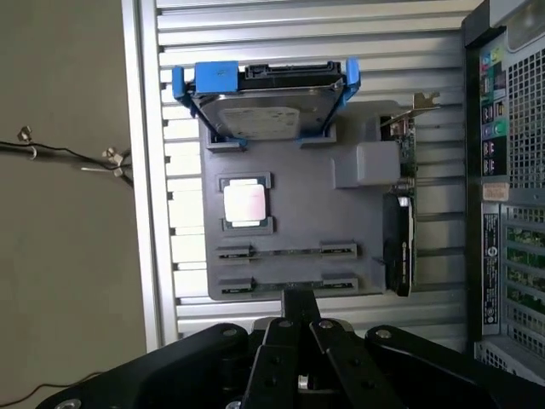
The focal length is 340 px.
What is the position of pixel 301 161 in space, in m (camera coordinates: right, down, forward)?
(0.031, -0.051, 0.362)

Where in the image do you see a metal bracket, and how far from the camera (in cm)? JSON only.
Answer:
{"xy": [421, 102], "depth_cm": 24.0}

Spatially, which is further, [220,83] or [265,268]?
[265,268]

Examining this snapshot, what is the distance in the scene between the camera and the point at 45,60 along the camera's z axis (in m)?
1.271

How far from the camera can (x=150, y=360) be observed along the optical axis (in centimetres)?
8.8

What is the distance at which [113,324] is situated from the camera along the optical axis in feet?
4.251

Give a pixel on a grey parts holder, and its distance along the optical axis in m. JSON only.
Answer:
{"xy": [298, 182], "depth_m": 0.363}

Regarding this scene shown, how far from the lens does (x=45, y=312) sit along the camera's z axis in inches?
51.53

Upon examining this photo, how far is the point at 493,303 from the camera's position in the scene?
1.163ft

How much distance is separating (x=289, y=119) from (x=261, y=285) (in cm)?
18.3

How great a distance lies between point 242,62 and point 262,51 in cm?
2.6

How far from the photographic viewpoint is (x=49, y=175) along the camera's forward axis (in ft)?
4.193

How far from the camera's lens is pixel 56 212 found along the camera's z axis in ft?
4.214

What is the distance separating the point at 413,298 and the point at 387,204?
131mm

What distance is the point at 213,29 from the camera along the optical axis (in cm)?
36.7

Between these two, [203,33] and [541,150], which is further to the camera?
[203,33]

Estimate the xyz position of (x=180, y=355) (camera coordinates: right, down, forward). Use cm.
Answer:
(-2.5, 4.0, 9.0)

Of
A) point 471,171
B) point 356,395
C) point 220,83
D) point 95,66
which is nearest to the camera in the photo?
point 356,395

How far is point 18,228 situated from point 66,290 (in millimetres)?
308

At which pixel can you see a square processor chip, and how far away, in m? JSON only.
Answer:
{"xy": [244, 205], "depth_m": 0.349}
